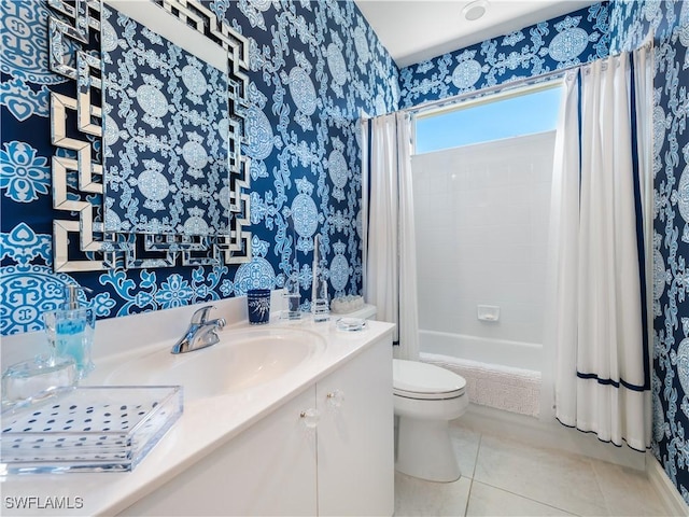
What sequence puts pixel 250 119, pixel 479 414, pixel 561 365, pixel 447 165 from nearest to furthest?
pixel 250 119
pixel 561 365
pixel 479 414
pixel 447 165

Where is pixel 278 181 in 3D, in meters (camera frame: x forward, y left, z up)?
(1.40, 0.31, 0.36)

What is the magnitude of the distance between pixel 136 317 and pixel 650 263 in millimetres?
2085

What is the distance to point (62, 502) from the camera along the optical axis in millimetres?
352

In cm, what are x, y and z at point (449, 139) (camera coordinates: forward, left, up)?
(258, -90, 102)

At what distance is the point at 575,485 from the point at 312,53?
2.51 m

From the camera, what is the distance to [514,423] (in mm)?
1738

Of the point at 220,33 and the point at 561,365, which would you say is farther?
the point at 561,365

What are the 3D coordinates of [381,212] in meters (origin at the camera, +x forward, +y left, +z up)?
(2.01, -0.25, 0.31)

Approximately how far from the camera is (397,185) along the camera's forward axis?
2.00 meters

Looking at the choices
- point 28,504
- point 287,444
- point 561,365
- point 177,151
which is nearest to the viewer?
point 28,504

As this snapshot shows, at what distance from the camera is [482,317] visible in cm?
245

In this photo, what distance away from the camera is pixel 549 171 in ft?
7.32

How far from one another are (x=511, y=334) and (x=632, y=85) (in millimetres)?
1704

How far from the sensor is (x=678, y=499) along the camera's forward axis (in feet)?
3.88

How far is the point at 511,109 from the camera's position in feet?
7.72

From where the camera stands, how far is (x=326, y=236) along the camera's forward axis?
1759mm

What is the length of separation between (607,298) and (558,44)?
1955mm

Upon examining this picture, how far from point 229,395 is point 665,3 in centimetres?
218

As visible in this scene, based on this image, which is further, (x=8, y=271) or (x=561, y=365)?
(x=561, y=365)

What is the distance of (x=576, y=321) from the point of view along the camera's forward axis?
1.49 m

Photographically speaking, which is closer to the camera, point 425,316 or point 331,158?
point 331,158

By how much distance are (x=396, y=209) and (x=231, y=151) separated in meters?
1.14
